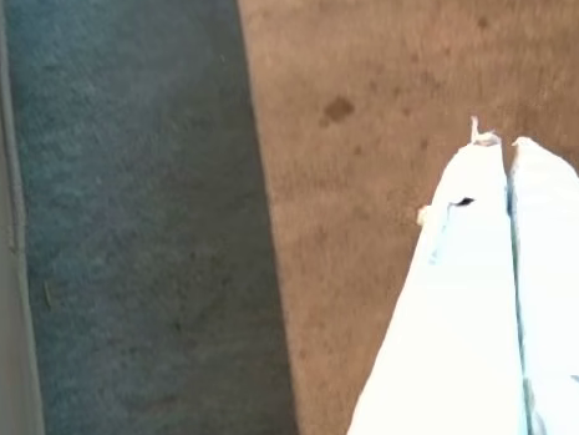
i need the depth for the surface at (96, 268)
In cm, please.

68.7 centimetres

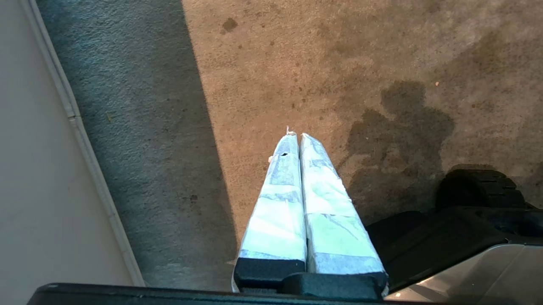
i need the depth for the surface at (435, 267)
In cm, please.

30.0 centimetres

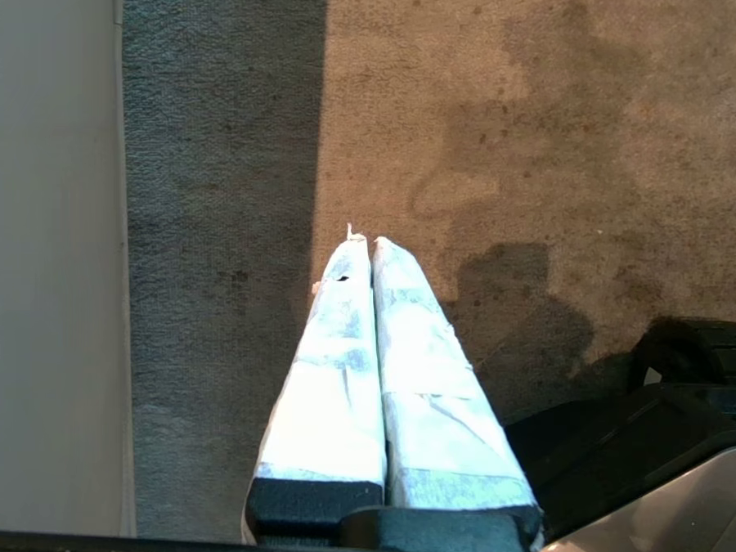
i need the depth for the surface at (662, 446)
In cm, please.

33.4 centimetres

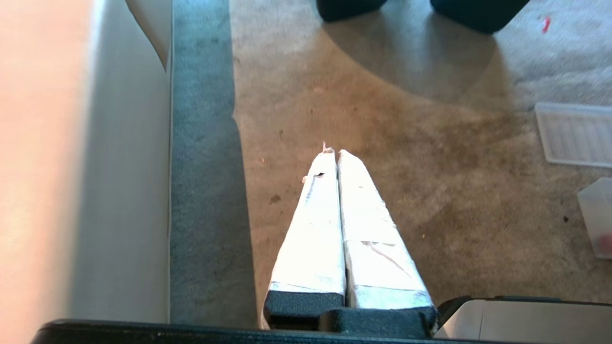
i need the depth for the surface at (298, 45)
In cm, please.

94.7 centimetres

